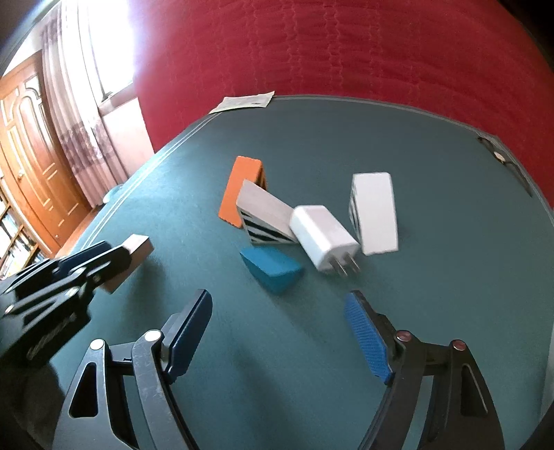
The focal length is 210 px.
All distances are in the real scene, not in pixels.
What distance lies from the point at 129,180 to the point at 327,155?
30.9 cm

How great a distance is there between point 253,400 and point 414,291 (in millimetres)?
124

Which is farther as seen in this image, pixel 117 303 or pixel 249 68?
pixel 249 68

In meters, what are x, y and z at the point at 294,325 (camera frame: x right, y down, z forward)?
(0.010, 0.056, 0.122)

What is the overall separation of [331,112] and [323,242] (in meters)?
0.326

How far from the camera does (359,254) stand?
0.149 m

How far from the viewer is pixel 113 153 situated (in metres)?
1.341

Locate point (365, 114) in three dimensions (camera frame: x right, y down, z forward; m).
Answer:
(0.163, -0.223, 0.330)

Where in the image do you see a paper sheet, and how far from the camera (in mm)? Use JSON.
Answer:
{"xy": [244, 101], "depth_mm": 434}

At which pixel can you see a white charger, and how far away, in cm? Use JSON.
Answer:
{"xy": [323, 235], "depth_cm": 13.0}

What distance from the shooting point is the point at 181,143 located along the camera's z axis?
0.338m

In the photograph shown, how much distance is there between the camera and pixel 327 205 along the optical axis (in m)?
0.185

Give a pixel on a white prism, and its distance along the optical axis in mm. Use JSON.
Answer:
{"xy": [375, 213], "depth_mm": 144}

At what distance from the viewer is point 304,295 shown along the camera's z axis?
13.4cm

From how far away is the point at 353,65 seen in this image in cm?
36.4

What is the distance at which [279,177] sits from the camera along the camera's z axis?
0.725 ft

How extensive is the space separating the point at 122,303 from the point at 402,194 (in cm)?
28.2

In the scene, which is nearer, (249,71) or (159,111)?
(249,71)

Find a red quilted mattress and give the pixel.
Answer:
(346, 52)

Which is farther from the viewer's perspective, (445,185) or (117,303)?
(445,185)

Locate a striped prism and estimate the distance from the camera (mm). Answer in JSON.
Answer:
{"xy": [265, 218], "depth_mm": 149}

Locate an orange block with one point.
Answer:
(235,189)

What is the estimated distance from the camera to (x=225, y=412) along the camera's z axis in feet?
0.292
